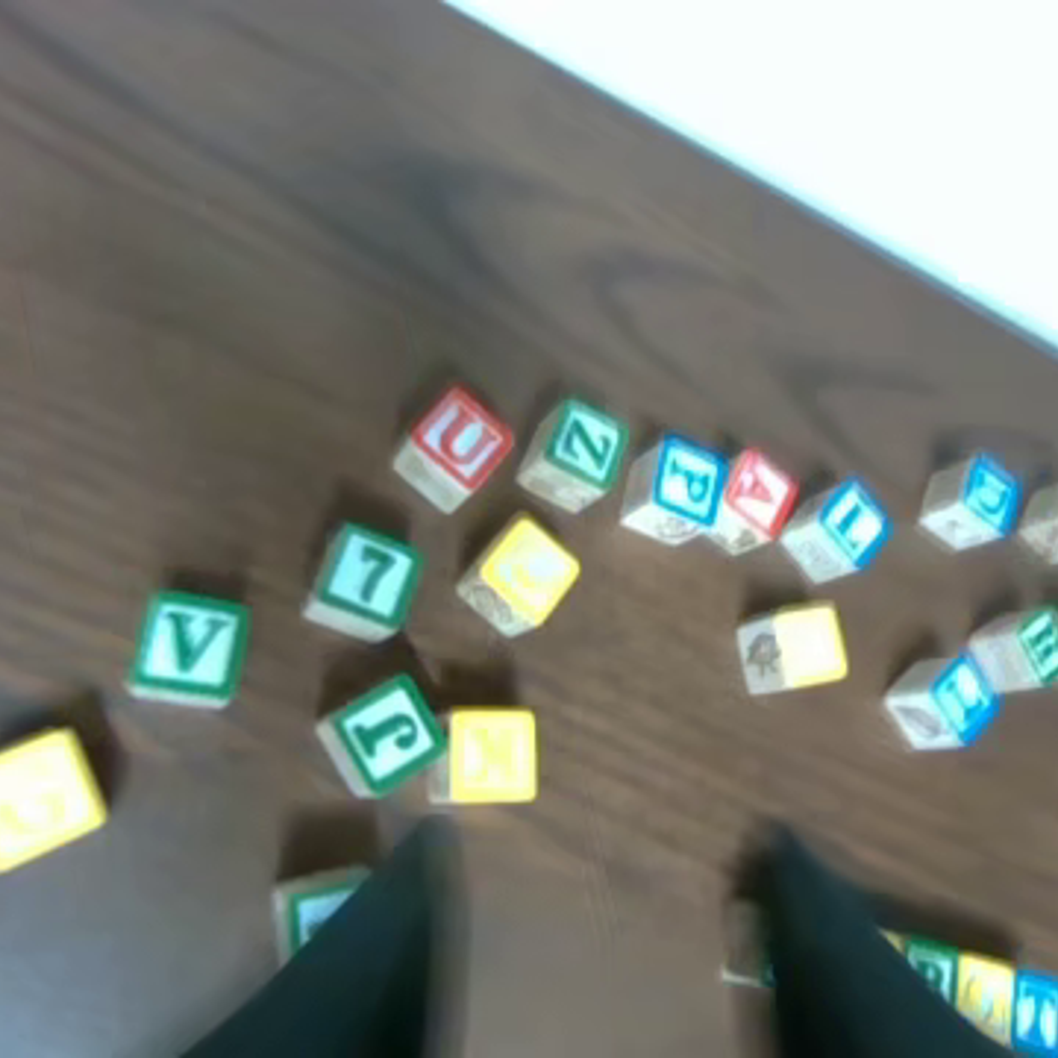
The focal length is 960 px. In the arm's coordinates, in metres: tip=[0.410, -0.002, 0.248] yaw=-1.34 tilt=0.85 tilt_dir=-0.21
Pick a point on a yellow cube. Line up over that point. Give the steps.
Yellow cube: at (30, 803)
Going straight down, the gripper lands at: (248, 830)
Offset right in the picture ≈ -0.063 m
Offset up in the picture ≈ 0.007 m
Picture right, in the arm's axes = (cos(yaw), sin(yaw)) = (cos(-1.34), sin(-1.34)) = (0.229, -0.973)
Picture up, in the arm's axes = (-sin(yaw), cos(yaw)) = (0.973, 0.229)
Move = offset right · picture right + offset up · picture up = -0.063 · (0.229, -0.973) + 0.007 · (0.973, 0.229) = (-0.008, 0.063) m
New position = tip + move = (0.410, -0.002) + (-0.008, 0.063) = (0.402, 0.061) m
Distance to move = √((-0.008)² + 0.063²) = 0.064 m
Lined up already (within 0.02 m)? 0.064 ≥ 0.02, so no
